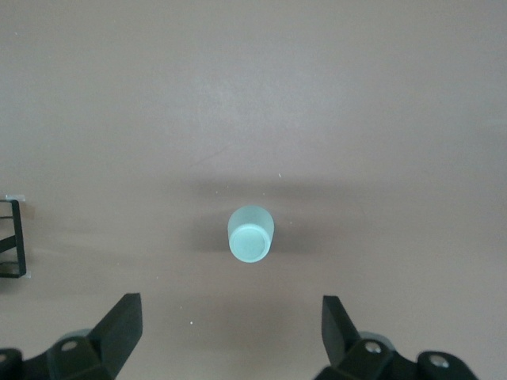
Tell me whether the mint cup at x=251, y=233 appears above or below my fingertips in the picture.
Above.
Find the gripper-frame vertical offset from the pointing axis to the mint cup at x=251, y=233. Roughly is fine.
Down by 0.03 m.
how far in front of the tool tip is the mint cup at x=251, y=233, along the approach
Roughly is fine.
0.25 m.
